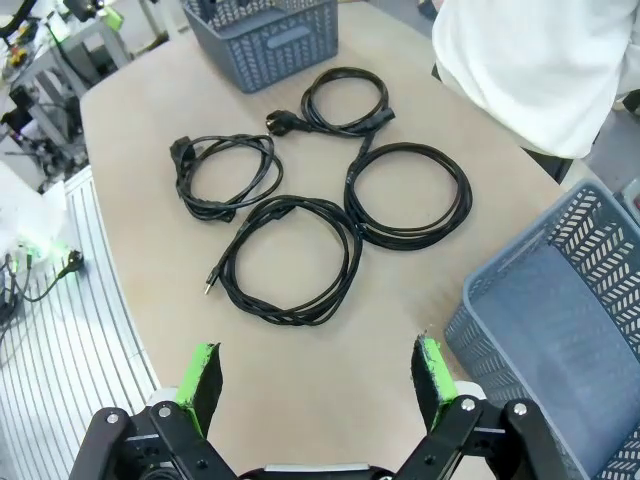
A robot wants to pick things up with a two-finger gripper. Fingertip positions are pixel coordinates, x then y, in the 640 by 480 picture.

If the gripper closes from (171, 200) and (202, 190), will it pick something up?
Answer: Yes

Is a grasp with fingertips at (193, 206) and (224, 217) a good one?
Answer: No

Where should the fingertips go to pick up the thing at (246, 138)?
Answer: [[254, 156], [280, 143]]

